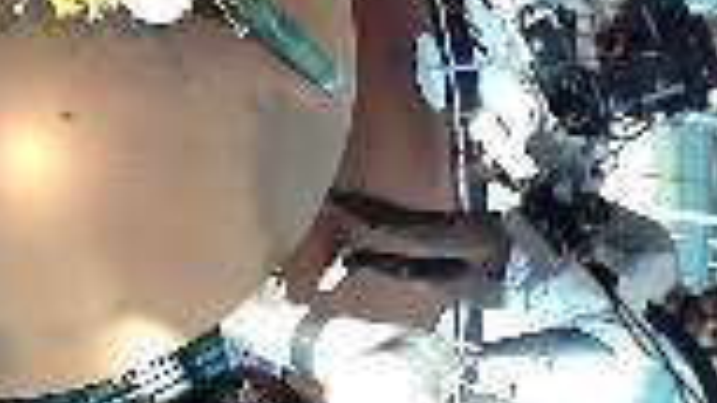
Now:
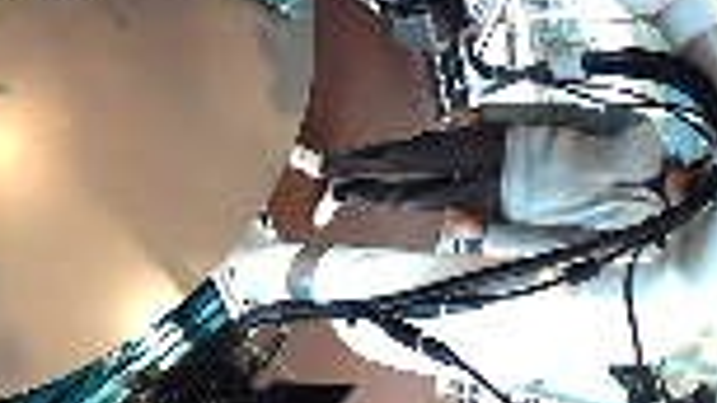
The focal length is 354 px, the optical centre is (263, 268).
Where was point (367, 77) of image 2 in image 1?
[393, 154]
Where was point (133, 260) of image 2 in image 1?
[151, 295]
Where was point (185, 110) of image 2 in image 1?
[224, 167]
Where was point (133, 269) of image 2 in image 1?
[149, 304]
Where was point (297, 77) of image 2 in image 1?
[329, 153]
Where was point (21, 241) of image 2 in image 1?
[54, 257]
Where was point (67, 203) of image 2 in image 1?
[104, 232]
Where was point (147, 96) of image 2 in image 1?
[193, 148]
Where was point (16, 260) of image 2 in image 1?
[46, 273]
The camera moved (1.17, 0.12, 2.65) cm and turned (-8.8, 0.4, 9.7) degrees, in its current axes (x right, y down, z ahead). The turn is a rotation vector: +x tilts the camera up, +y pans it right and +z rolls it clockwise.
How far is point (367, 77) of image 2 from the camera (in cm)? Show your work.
In image 1: (393, 154)
Lens distortion: too large to triangulate
Depth ~ 191.0 cm
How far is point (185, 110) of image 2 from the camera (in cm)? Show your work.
In image 1: (224, 167)
Lens distortion: too large to triangulate
Depth ~ 36.5 cm
